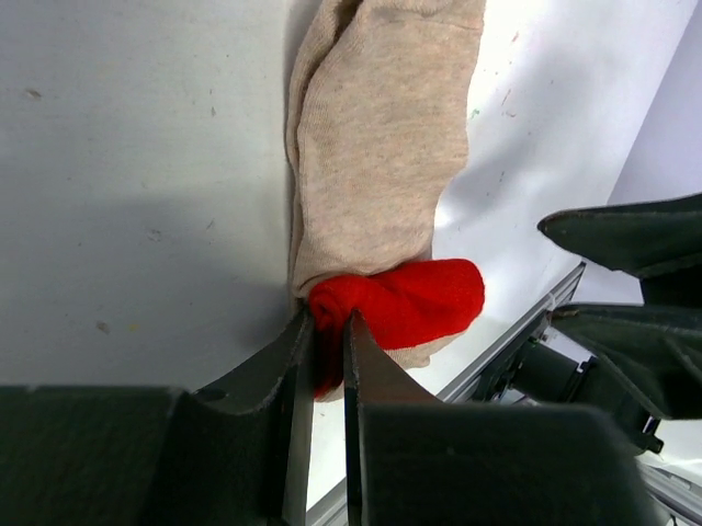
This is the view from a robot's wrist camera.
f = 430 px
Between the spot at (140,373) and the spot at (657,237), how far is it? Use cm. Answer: about 17.9 cm
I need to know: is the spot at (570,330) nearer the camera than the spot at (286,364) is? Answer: no
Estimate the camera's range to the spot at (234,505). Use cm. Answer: about 5.7 cm
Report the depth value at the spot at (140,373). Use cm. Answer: about 11.2 cm
